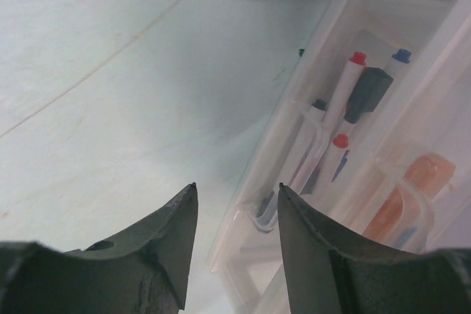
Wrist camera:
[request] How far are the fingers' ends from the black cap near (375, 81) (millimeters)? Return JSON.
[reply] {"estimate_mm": 98}
